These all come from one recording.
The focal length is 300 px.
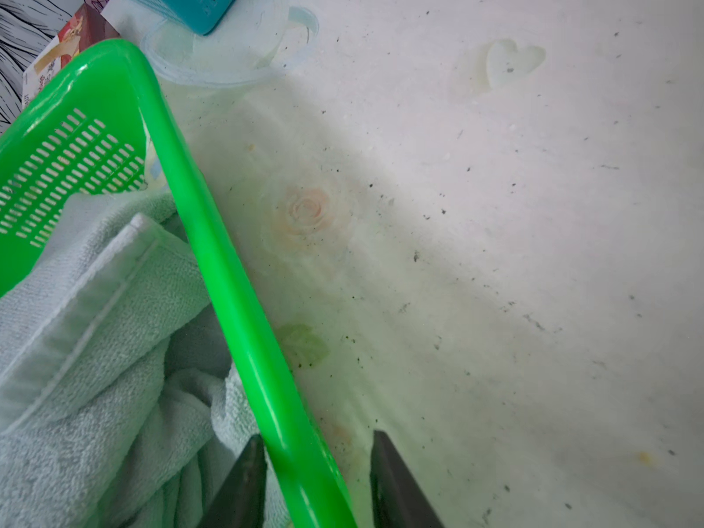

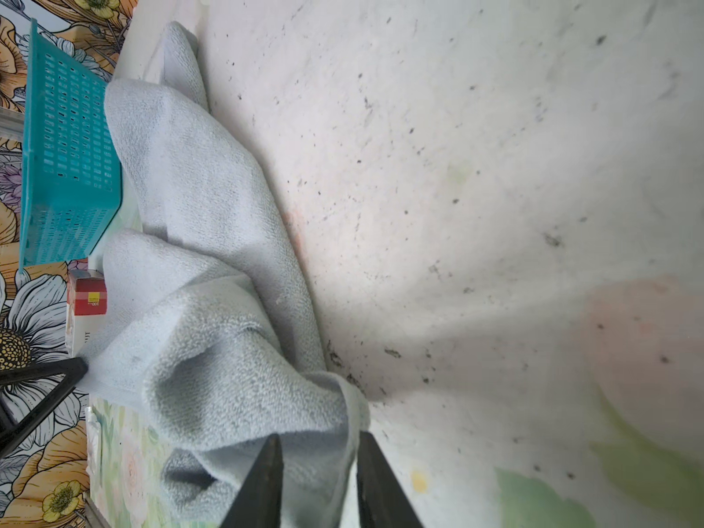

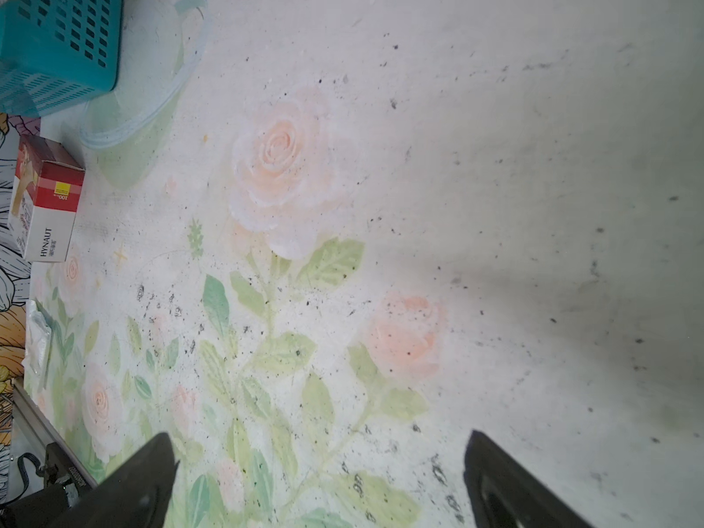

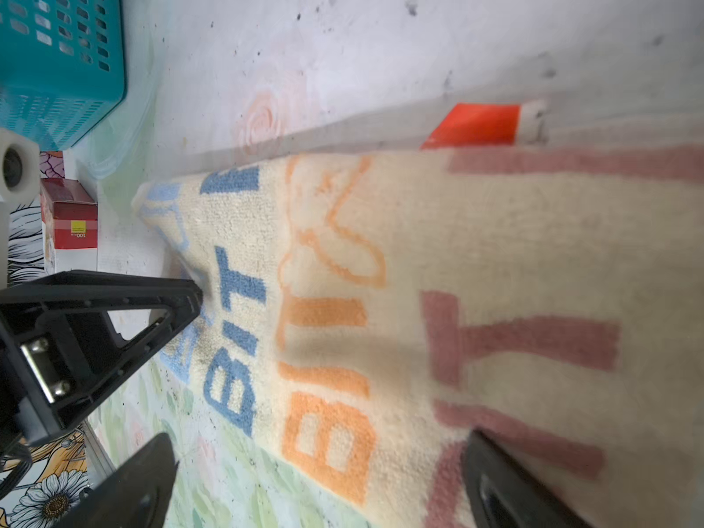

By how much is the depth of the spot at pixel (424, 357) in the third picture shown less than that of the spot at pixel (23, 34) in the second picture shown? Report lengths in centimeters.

28.0

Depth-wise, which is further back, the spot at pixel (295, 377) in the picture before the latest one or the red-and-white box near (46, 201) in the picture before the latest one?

red-and-white box near (46, 201) in the picture before the latest one

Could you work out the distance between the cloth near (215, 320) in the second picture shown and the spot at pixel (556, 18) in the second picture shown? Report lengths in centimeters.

15.9

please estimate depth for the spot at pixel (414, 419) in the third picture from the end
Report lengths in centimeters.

12.3

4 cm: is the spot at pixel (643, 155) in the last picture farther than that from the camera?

yep

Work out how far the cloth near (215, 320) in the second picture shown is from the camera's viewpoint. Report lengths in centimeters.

12.7

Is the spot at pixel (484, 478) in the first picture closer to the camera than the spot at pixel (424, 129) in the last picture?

nope

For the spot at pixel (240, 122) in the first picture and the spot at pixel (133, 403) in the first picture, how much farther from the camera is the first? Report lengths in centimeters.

15.5

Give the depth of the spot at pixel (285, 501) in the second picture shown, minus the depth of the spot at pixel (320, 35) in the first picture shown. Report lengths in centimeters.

-16.3

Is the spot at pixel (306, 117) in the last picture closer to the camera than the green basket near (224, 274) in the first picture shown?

nope

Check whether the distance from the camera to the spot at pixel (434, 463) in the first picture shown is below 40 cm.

yep

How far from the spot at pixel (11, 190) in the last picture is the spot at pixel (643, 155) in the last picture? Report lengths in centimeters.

23.7

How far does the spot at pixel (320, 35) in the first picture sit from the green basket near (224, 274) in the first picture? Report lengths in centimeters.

25.1

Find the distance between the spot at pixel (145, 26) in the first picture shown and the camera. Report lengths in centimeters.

37.6

